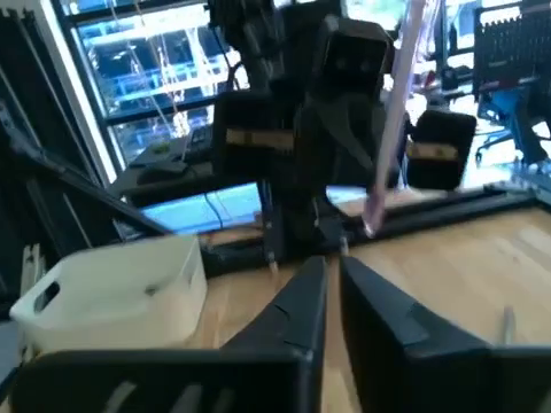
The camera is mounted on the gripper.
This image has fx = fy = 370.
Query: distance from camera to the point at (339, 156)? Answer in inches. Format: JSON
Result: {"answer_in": 10.1}
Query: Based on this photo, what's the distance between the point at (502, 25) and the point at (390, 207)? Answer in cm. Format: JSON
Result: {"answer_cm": 188.5}
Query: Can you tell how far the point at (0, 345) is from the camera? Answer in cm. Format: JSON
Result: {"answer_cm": 51.6}
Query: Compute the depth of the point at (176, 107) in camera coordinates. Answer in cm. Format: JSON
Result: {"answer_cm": 335.2}
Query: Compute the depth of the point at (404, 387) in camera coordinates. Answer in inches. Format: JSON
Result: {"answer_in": 2.2}
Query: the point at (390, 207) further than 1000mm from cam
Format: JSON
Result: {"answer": false}
